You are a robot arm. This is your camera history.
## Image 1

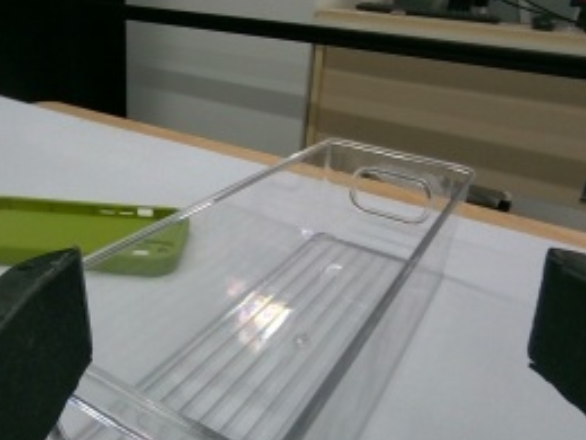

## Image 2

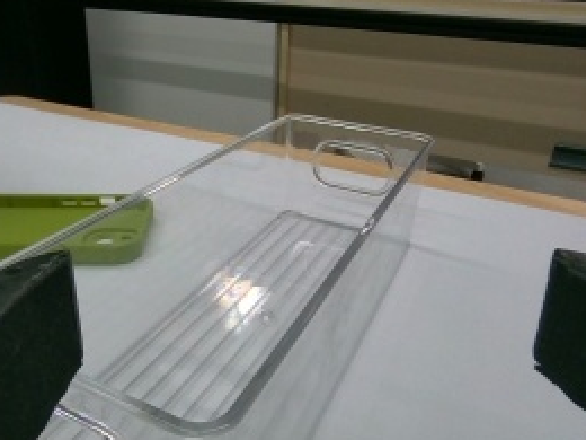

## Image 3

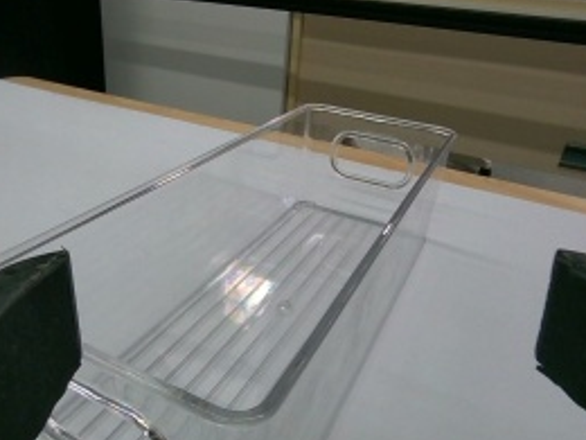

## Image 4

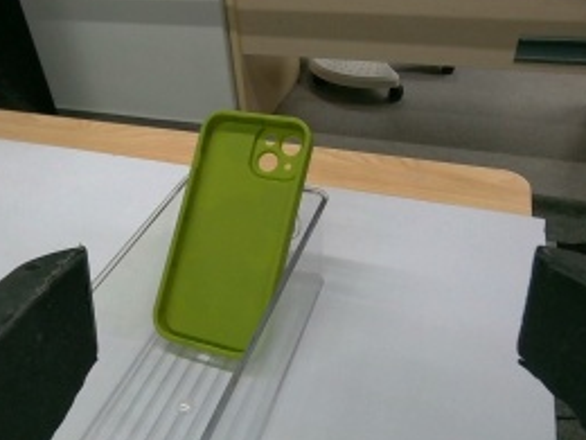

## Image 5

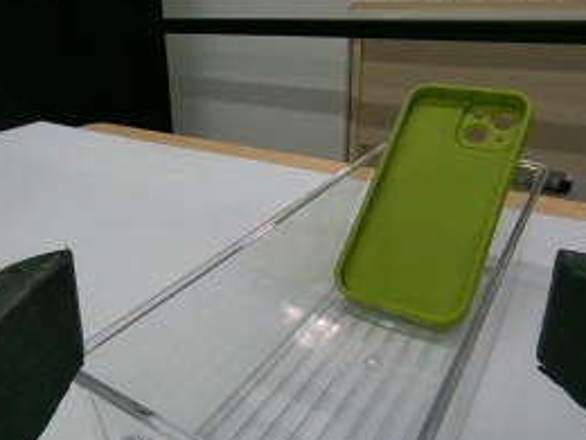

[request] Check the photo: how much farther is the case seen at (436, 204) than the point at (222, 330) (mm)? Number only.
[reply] 87
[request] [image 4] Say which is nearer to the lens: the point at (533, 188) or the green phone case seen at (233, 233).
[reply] green phone case seen at (233, 233)
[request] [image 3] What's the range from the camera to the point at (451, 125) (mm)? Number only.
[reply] 1417
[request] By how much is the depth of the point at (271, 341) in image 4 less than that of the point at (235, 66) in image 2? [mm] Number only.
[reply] 1334
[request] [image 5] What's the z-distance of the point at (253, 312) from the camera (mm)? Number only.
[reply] 225
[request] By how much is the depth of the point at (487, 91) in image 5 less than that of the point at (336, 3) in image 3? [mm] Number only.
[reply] 807
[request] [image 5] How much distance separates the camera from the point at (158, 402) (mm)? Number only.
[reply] 179
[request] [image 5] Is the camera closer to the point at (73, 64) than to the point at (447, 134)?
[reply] No.
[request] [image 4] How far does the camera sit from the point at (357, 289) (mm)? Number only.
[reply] 339
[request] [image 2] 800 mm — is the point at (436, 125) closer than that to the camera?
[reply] No.
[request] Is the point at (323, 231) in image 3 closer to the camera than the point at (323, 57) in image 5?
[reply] Yes.
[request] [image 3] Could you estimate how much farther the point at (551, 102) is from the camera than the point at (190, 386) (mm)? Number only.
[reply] 1093
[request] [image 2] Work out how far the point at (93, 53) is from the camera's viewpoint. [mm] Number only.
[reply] 1776
